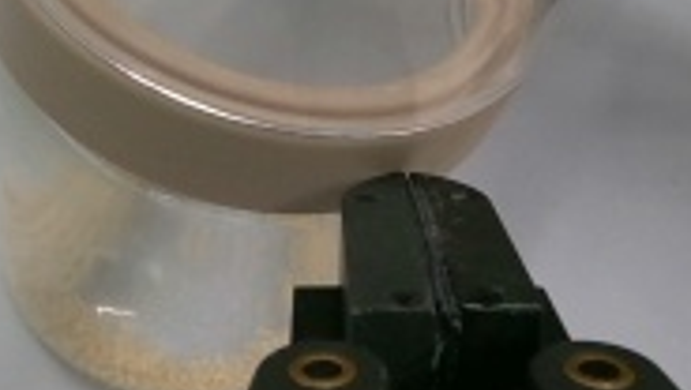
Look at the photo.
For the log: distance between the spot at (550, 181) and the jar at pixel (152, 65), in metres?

about 0.155 m

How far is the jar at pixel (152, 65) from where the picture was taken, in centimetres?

about 10.3 cm

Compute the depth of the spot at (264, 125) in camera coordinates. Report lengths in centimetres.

about 10.7 cm

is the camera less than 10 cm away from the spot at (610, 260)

no

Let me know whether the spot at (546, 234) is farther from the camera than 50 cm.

no

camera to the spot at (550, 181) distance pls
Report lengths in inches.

about 9.2 in

